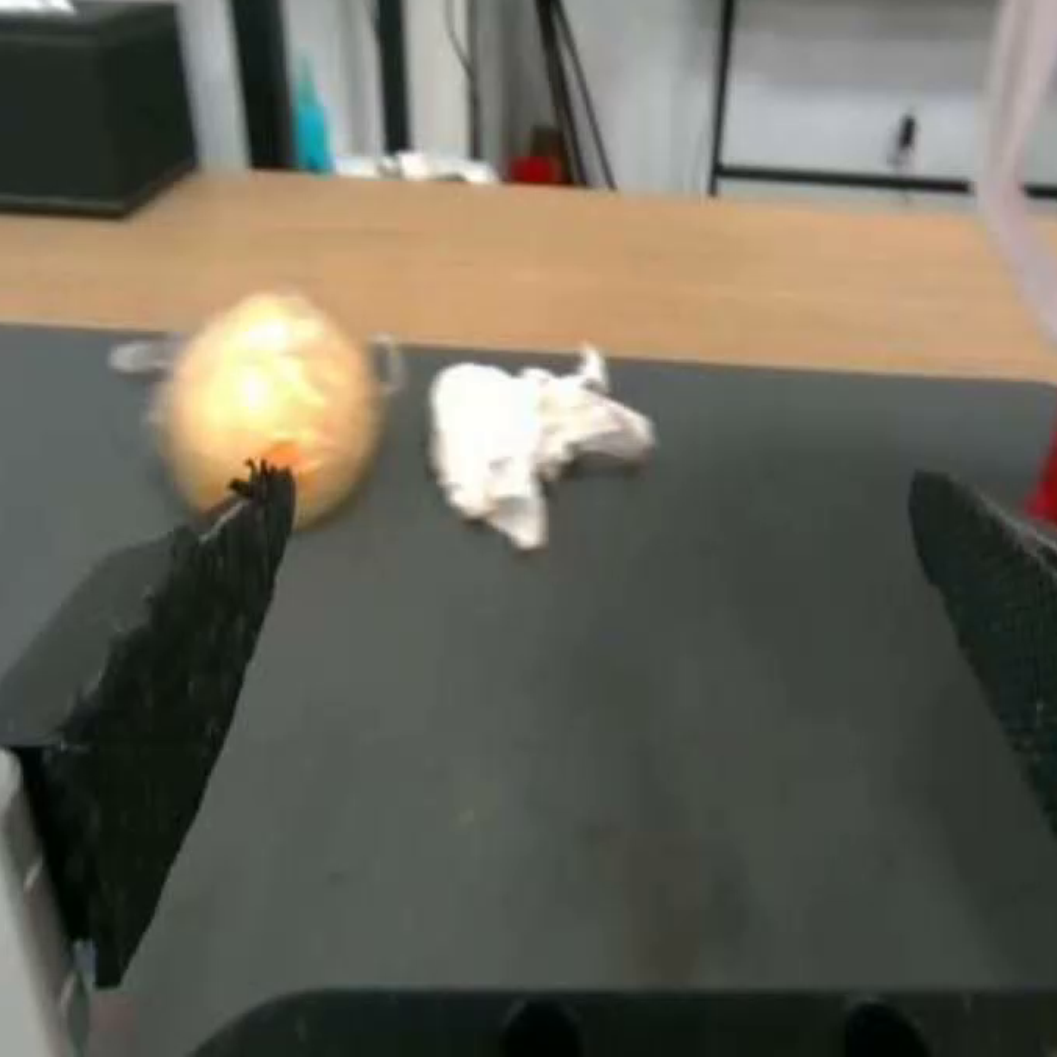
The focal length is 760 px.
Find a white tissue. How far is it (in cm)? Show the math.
Position in the image: (504, 433)
Opposite edges: (446, 497), (604, 362)
Size in pixels = √((604 − 446)² + (497 − 362)²) = 208 px
Actual size ≈ 7.7 cm
Depth = focal length × actual size / size in pixels = 760 × 7.7 / 208 = 28.1 cm
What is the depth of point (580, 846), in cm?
19.7
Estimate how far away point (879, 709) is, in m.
0.23
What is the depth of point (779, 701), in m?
0.23
